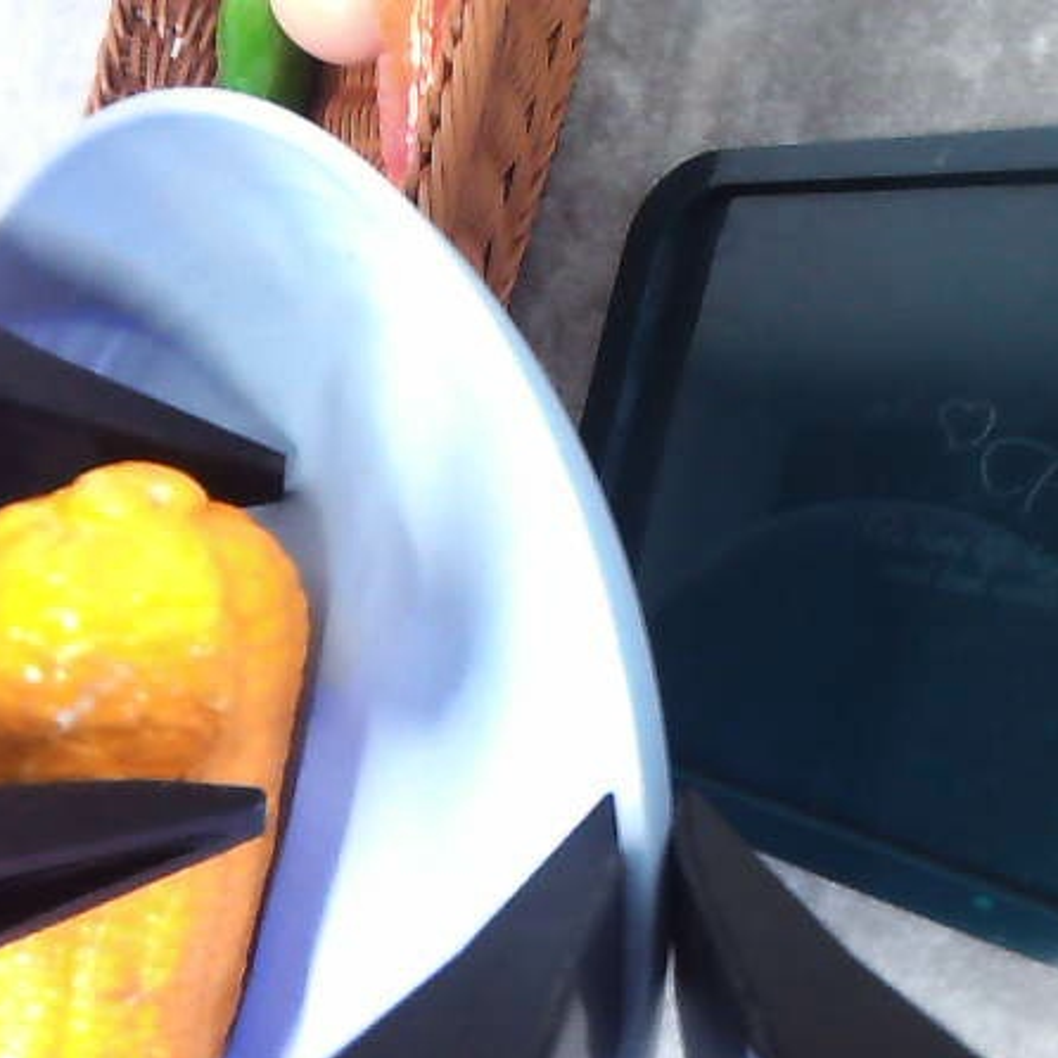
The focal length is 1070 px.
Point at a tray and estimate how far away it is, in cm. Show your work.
Position in the image: (988, 432)
Endpoints: (984, 136), (984, 935)
Apparent size = 935 - 136 = 799 px
Actual size ~ 16.4 cm
Distance from the camera = focal length * actual size / apparent size = 1070 * 16.4 / 799 = 22.0 cm
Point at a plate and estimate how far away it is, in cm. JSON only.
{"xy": [207, 250], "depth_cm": 17.1}
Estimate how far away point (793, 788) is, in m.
0.23
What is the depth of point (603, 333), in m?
0.28
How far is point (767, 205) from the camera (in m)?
0.27
